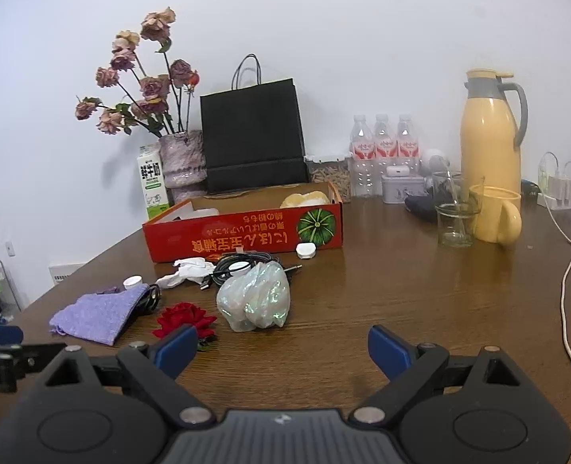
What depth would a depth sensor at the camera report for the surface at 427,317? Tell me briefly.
25.5 cm, roughly.
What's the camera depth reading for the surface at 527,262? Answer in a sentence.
It's roughly 31.8 cm from the lens.
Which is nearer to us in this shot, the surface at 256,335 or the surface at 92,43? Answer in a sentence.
The surface at 256,335 is nearer.
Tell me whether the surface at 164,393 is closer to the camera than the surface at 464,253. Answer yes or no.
yes
